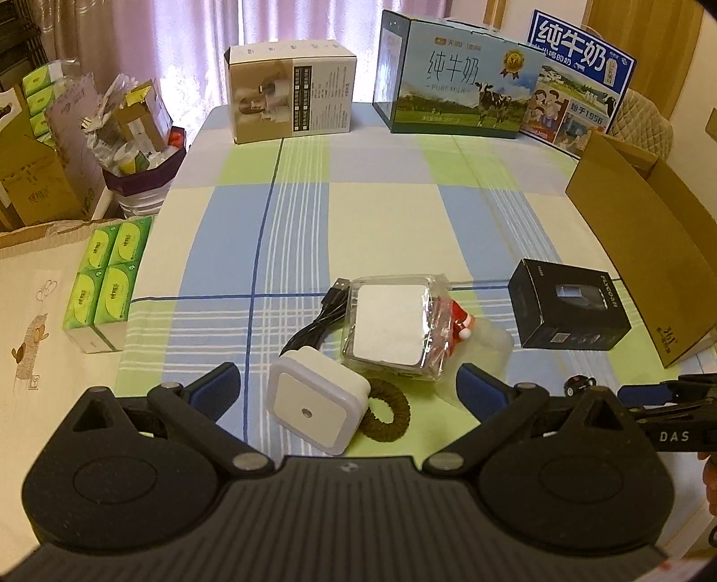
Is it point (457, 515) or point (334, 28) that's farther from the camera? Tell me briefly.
Farther: point (334, 28)
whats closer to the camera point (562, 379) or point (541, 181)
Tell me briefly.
Point (562, 379), by the look of it.
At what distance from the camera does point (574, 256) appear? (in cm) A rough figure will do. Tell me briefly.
That's 38 cm.
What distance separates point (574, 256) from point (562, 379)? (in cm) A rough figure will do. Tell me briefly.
20 cm or so.
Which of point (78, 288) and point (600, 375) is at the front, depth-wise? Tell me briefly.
The closer one is point (600, 375).
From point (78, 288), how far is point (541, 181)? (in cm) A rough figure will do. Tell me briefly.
Roughly 87 cm in a straight line.
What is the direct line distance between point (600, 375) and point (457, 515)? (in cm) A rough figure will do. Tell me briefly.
Estimated: 34 cm.
